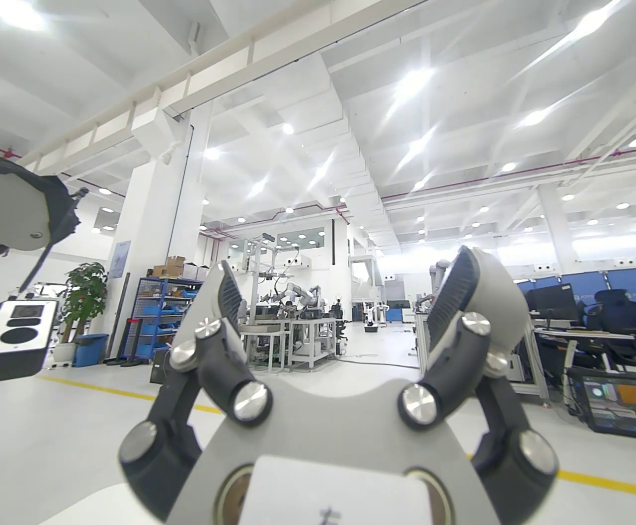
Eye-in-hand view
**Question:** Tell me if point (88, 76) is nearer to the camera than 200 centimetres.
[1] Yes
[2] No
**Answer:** 2

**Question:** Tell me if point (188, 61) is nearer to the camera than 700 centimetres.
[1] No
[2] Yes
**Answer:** 2

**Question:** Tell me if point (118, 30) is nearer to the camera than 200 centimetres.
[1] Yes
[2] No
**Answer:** 2

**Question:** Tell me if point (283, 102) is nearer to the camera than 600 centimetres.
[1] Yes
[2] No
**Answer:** 1

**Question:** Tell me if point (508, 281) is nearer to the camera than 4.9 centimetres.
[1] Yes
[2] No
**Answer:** 2

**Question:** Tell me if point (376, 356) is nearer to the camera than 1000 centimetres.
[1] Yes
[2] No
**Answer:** 1

